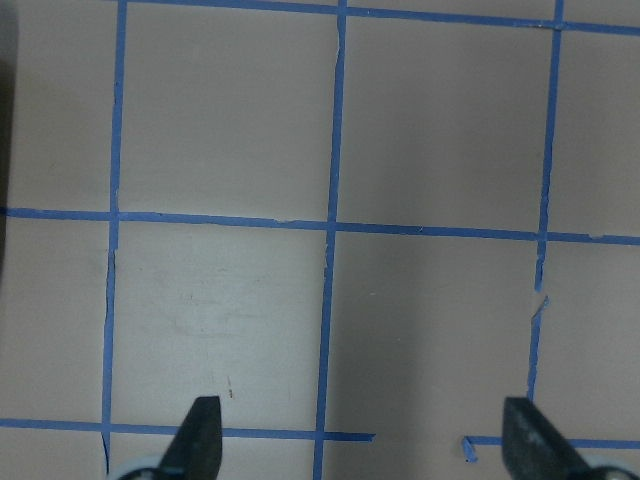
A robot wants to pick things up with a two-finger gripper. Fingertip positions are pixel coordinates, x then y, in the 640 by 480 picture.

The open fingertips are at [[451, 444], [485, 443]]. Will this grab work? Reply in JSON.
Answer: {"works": true}

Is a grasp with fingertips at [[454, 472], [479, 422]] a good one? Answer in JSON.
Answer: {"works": true}

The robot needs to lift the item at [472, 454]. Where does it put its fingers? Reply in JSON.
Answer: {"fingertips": [[451, 452], [485, 443]]}

